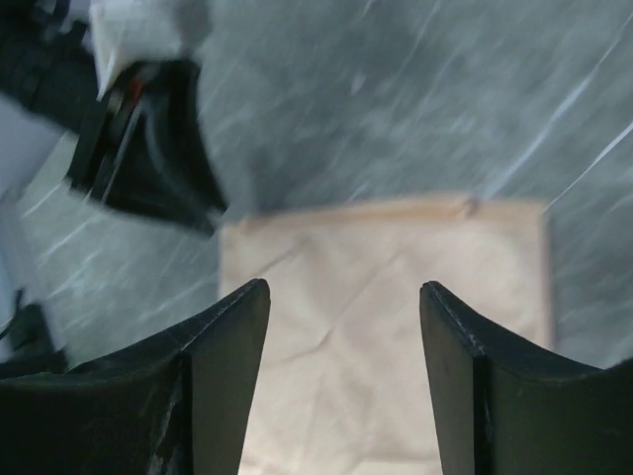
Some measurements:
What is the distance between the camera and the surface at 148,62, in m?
Somewhere near 0.265 m.
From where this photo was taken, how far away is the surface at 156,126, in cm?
Around 28.1 cm.
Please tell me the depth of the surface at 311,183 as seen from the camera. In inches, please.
Maybe 14.2 in.
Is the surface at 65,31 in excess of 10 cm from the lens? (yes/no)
yes
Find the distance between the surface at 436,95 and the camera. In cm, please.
It's 30.7 cm away.
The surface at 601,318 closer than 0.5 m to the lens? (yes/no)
yes
